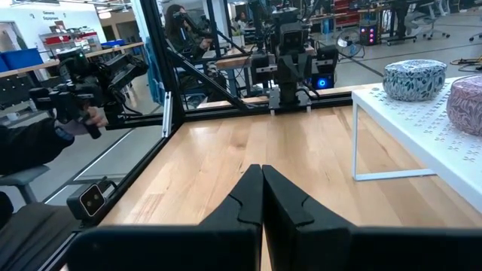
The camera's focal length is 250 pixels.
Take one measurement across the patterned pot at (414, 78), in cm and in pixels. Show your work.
Real span ≈ 5.2 cm
Opposite edges: (414, 59), (414, 101)
Span in the image = 101 - 59 = 42 px
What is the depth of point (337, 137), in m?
0.56
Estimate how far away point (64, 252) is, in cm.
36.8
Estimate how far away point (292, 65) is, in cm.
52.8
